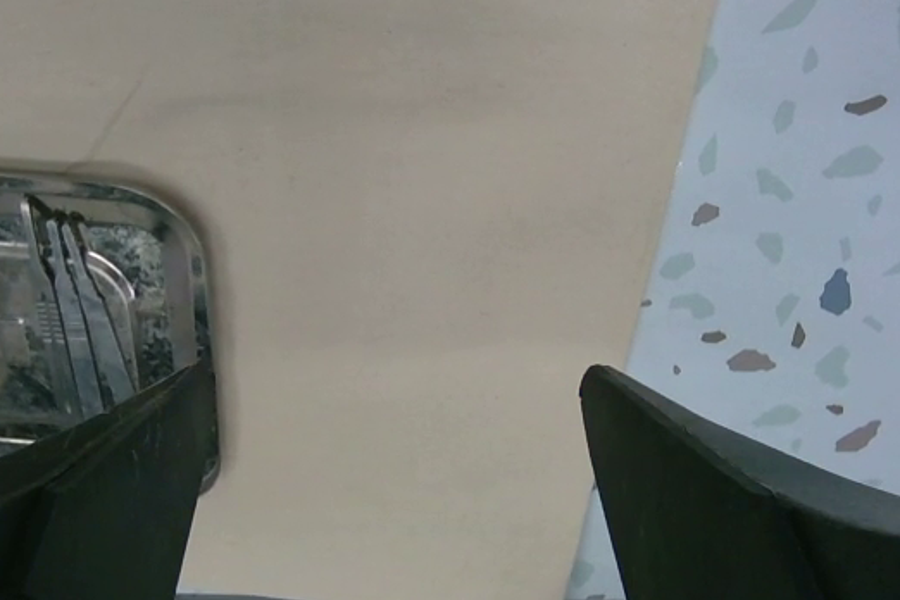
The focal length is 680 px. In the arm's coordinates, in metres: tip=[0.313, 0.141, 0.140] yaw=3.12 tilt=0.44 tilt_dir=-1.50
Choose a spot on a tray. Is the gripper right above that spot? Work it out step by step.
Tray: pixel (192, 292)
Where the gripper would land: (415, 207)
Gap right in the image: about -0.093 m
Gap up in the image: about -0.036 m
Image right, in the arm's axes = (cos(yaw), sin(yaw)) = (cos(3.12), sin(3.12)) = (-1.000, 0.022)
Image up, in the arm's axes = (-sin(yaw), cos(yaw)) = (-0.022, -1.000)
Move = gap right * image right + gap up * image up = -0.093 * (-1.000, 0.022) + (-0.036) * (-0.022, -1.000) = (0.094, 0.034) m
Goal = tip + move = (0.313, 0.141) + (0.094, 0.034) = (0.407, 0.175) m
Distance to move = sqrt(0.094^2 + 0.034^2) = 0.100 m
Lined up (within 0.02 m)? 0.100 >= 0.02, so no
